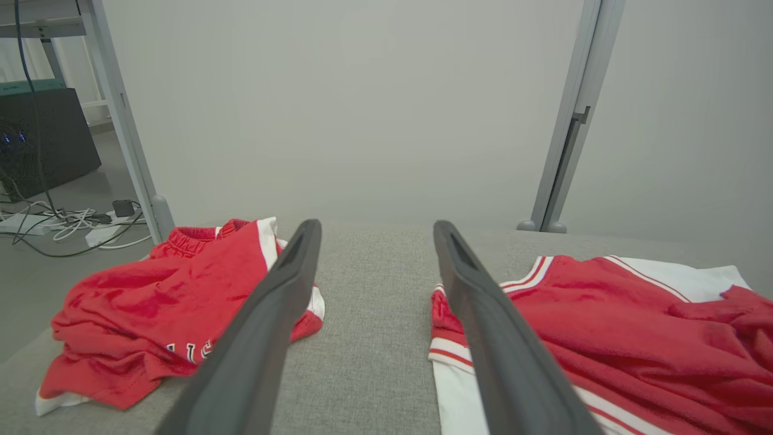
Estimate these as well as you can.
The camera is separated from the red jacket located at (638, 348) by 7 inches.
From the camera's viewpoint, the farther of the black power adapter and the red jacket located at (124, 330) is the black power adapter.
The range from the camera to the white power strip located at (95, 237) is 42 inches.
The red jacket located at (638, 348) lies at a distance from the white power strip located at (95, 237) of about 60 inches.
